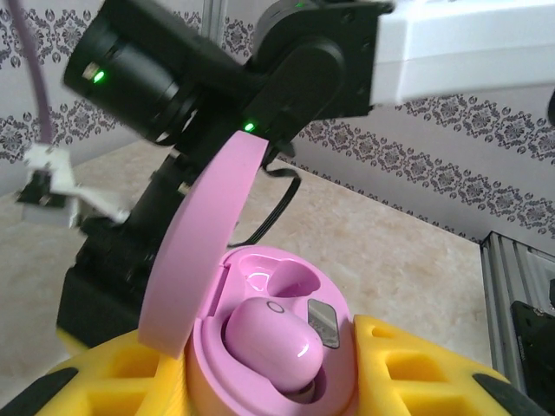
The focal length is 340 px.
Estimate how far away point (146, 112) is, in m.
0.191
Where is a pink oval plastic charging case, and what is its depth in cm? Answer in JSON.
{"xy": [199, 282], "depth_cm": 6.0}
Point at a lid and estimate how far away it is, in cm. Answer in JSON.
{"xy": [193, 247], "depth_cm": 5.9}
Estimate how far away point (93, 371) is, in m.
0.062
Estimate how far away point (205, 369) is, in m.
0.066
